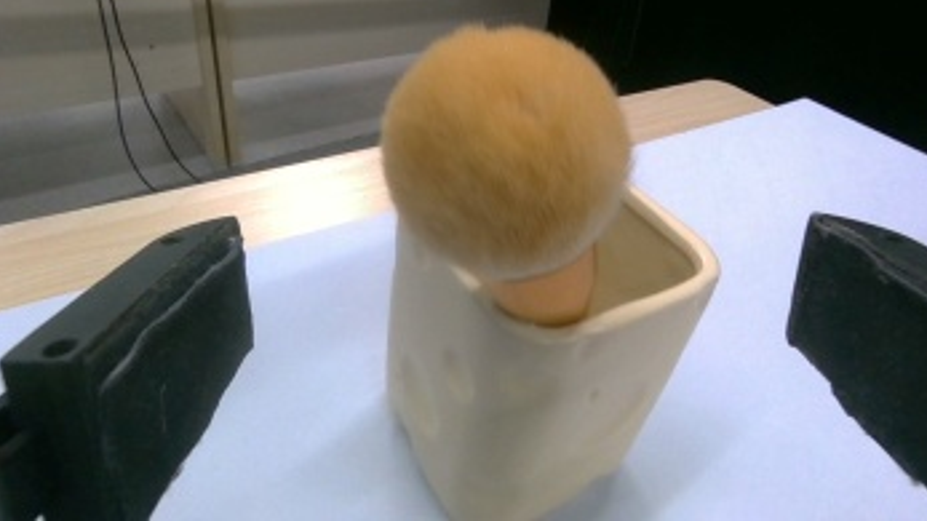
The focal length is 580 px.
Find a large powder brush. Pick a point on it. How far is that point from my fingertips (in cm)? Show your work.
Where the fingertips would meet: at (509, 238), depth: about 11.4 cm
Large powder brush: at (503, 134), depth: about 9.1 cm
Forward = object depth - fingertip depth = 9.1 - 11.4 = -2.3 cm
Right of the fingertips: about -0.3 cm
Down from the fingertips: about -1.8 cm
Distance = sqrt(forward^2 + right^2 + down^2) = sqrt((-2.3)^2 + (-0.3)^2 + (-1.8)^2) = 2.9 cm
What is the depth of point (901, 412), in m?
0.072
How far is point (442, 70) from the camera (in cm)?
9.3
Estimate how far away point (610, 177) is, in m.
0.101
